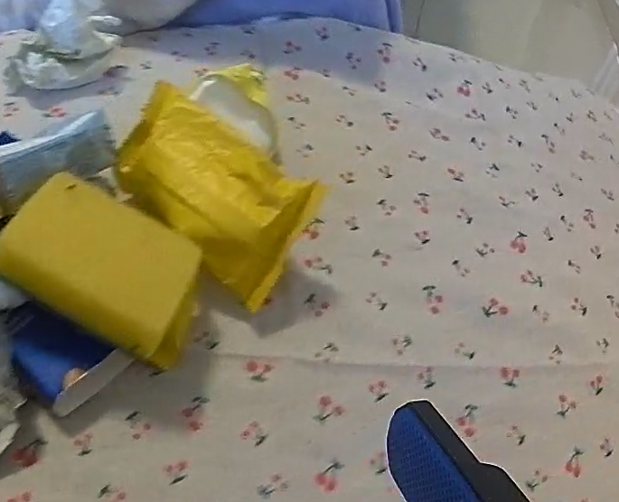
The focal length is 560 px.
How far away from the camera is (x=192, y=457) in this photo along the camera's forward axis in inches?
10.03

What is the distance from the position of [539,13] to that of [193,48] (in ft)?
4.29

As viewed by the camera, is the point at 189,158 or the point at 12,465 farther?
the point at 189,158

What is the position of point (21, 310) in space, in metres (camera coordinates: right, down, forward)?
(-0.143, 0.031, 0.251)

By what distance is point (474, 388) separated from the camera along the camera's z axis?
0.999 ft

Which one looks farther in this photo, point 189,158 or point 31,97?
point 31,97

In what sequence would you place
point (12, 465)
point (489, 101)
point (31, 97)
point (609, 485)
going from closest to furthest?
point (12, 465) → point (609, 485) → point (31, 97) → point (489, 101)

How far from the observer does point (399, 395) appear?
0.969 ft

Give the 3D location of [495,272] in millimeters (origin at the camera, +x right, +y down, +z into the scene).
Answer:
(125, 14, 358)

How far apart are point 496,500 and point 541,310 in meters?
0.29

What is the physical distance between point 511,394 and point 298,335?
0.13 metres

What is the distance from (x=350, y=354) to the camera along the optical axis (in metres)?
0.30

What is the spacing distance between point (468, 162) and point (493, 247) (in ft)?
0.26

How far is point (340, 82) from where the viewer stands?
0.44m

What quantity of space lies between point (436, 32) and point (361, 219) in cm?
97.8

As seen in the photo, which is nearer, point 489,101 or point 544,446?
point 544,446

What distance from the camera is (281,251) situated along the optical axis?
0.937 feet

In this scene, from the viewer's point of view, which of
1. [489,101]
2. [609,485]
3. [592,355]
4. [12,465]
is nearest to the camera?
[12,465]

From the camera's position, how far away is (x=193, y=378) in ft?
0.92

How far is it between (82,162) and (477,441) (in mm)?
263

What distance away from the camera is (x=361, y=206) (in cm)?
37.2

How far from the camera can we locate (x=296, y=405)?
0.920ft

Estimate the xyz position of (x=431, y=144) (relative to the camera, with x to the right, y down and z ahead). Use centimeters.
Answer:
(9.6, -7.9, 41.6)
